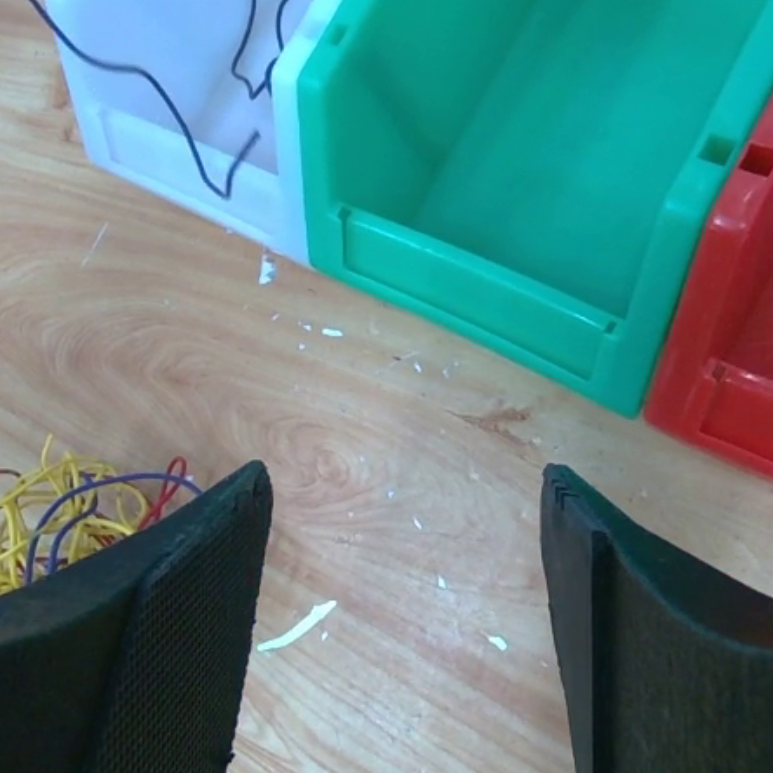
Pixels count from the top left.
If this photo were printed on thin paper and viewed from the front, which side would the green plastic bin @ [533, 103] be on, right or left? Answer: Right.
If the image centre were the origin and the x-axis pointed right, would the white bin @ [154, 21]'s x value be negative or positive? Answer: Negative.
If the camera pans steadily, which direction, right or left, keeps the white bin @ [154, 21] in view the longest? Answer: Left.
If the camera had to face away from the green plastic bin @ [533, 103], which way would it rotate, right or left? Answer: Left.
